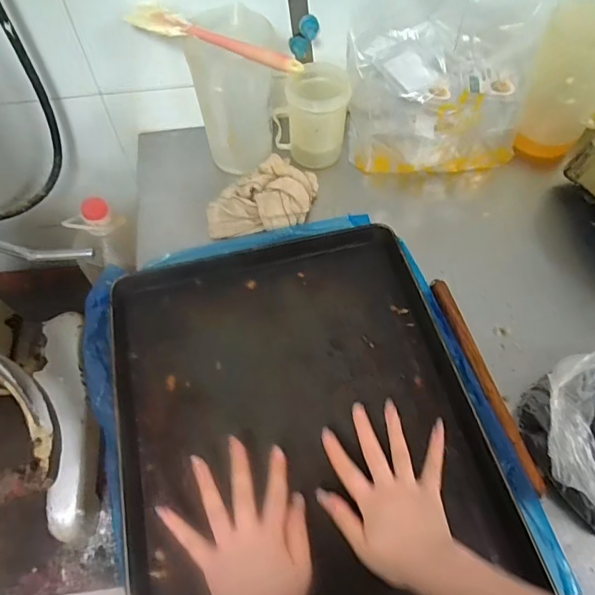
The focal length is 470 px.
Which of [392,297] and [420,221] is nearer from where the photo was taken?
[392,297]

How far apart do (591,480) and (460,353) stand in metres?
0.19

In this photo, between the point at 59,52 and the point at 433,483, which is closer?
the point at 433,483

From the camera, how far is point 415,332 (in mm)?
606

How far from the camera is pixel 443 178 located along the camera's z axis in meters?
0.81

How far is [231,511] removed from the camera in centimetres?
47.8

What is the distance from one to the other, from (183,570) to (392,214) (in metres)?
0.57

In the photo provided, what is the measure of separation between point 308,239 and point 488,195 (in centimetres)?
32.9

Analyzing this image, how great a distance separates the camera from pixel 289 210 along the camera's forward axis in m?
0.71

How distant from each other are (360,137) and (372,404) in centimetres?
43.8

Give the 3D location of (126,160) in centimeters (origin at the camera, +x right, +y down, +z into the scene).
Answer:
(-32.7, -26.2, 90.2)

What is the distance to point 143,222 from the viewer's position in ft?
2.47

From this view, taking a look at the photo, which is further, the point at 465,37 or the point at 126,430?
the point at 465,37

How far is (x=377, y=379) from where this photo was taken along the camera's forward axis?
59.5 cm

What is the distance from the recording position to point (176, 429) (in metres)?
0.56

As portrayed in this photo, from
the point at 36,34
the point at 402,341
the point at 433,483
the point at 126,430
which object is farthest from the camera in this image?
the point at 36,34

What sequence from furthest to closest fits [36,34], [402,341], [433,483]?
1. [36,34]
2. [402,341]
3. [433,483]

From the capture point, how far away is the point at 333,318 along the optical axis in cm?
64.1

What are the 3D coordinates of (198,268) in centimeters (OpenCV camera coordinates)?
(-13.8, -4.0, 65.5)

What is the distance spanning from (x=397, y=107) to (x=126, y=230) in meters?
0.50

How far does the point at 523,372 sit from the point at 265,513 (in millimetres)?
381

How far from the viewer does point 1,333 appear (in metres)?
0.81

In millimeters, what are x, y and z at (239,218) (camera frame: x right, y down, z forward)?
(-89, -122, 727)
